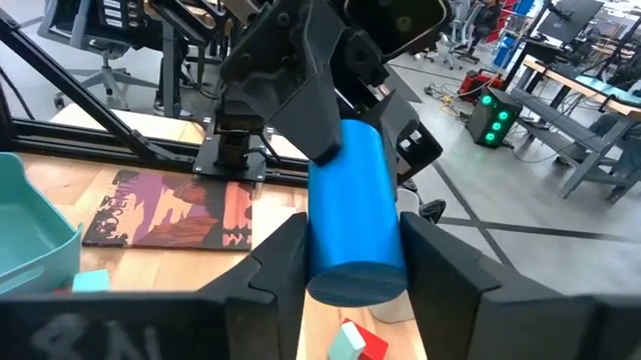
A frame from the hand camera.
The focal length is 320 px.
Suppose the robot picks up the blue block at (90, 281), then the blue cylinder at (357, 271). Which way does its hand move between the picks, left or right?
right
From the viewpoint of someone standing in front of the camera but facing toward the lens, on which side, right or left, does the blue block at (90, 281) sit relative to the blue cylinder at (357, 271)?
right
